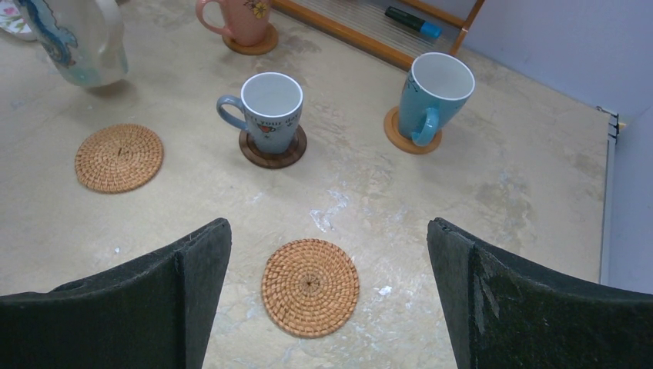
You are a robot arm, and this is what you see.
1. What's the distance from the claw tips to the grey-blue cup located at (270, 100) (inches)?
11
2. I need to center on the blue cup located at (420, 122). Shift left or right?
right
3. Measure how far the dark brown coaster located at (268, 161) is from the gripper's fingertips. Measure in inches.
12
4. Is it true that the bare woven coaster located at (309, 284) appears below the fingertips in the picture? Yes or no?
yes
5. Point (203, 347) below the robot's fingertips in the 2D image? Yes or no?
yes
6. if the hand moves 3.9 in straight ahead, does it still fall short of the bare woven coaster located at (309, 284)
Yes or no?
no
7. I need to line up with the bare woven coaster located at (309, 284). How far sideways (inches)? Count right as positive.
-1
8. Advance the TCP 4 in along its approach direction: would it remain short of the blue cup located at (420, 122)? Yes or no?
yes
